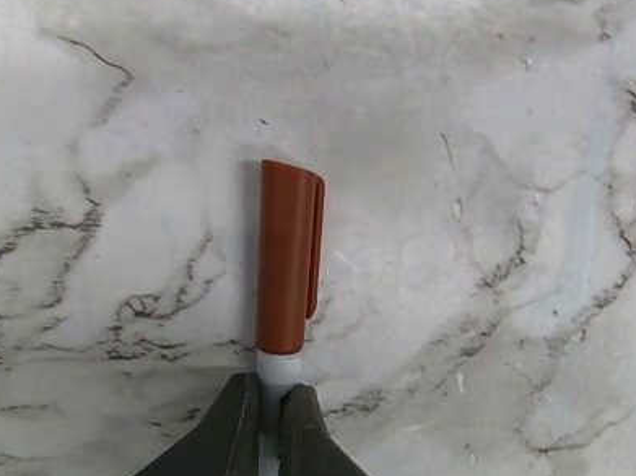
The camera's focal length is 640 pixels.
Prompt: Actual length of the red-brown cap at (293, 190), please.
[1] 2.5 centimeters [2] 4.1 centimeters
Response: [2]

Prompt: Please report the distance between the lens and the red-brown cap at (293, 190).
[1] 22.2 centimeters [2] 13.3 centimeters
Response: [2]

